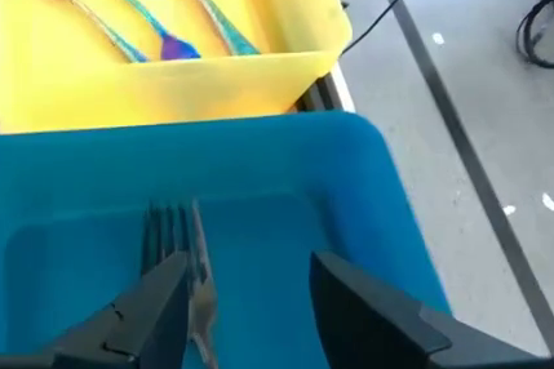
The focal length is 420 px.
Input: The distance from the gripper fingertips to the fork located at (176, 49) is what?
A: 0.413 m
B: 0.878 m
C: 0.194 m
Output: C
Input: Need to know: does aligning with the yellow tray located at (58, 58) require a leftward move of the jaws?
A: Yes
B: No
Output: A
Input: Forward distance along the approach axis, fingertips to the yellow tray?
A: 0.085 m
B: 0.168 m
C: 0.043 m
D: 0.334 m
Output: B
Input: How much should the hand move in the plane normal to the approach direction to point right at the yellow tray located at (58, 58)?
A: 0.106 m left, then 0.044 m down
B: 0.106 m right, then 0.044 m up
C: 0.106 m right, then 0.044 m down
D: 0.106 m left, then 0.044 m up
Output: D
